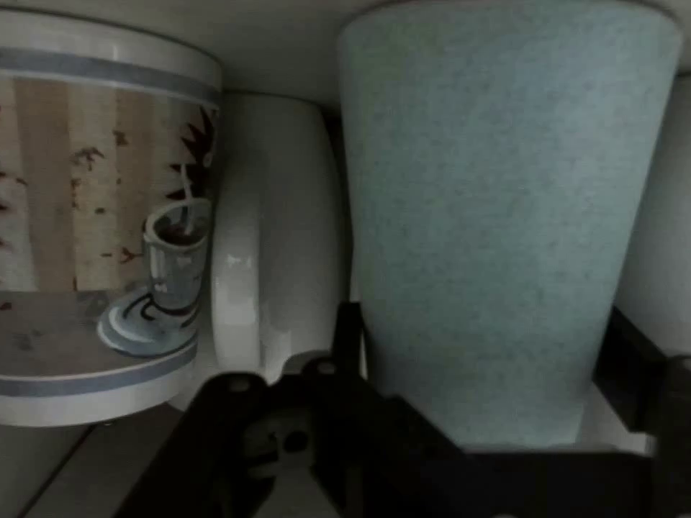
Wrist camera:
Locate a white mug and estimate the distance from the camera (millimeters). column 287, row 237, 233 millimeters
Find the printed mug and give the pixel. column 72, row 237
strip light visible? no
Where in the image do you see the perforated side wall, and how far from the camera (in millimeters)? I can't see the perforated side wall here.
